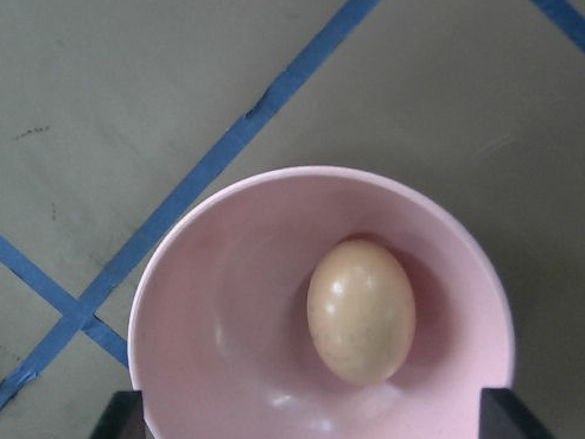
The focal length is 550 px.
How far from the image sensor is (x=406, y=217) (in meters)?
0.202

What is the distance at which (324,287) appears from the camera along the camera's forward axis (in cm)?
21.9

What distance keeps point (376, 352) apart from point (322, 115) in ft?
0.328

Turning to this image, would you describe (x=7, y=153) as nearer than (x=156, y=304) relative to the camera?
No

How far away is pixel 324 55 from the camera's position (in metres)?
0.230

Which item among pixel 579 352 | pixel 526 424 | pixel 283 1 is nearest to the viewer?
pixel 526 424

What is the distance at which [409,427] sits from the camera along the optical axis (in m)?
0.227

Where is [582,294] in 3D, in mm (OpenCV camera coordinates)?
(126, 33, 246)

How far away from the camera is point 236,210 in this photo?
204mm

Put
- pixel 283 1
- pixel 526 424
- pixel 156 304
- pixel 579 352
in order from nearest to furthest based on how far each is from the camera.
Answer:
pixel 526 424 → pixel 156 304 → pixel 283 1 → pixel 579 352

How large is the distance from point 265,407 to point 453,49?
0.173m

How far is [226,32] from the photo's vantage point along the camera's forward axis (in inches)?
9.06

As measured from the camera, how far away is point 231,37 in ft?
0.755

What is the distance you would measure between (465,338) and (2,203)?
0.208 m

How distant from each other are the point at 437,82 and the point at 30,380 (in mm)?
233

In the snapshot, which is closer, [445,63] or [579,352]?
[445,63]

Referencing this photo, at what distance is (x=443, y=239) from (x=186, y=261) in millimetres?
96

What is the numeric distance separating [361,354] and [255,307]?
52mm

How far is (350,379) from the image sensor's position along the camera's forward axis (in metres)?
0.223

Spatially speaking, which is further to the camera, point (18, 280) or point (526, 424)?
point (18, 280)

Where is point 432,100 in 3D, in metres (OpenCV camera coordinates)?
(0.059, -0.050, 0.233)

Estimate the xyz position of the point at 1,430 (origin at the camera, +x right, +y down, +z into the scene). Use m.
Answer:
(-0.143, 0.104, 0.267)

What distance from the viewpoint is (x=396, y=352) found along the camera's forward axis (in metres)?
0.220
